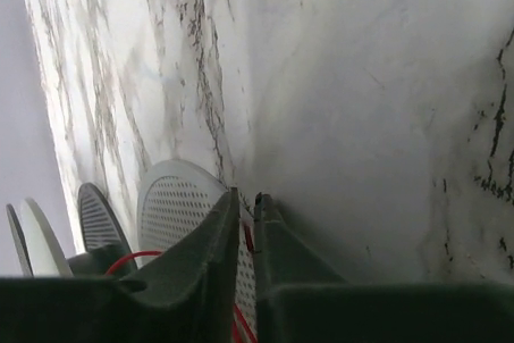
How far in front of the tool tip does the grey perforated spool at x=179, y=191 sit along the tool axis, ignoring sideways offset?
=> 4.0 cm along the approach axis.
Would you say the grey perforated spool at x=179, y=191 is left or right of the gripper?
=> From what I can see, left.
